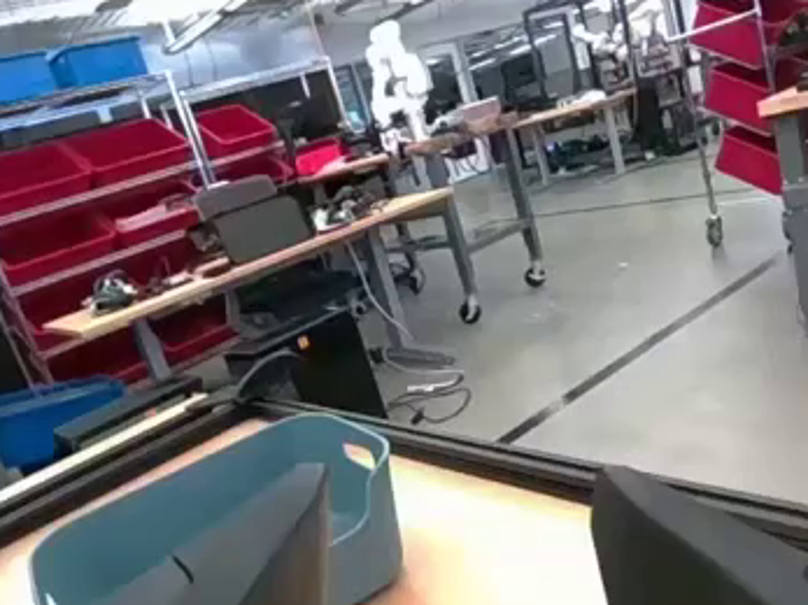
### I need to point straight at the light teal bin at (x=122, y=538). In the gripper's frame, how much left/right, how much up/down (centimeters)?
It's 16.7 cm left and 19.9 cm down in the gripper's frame.

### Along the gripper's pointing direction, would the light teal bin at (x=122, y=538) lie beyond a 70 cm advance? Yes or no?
no

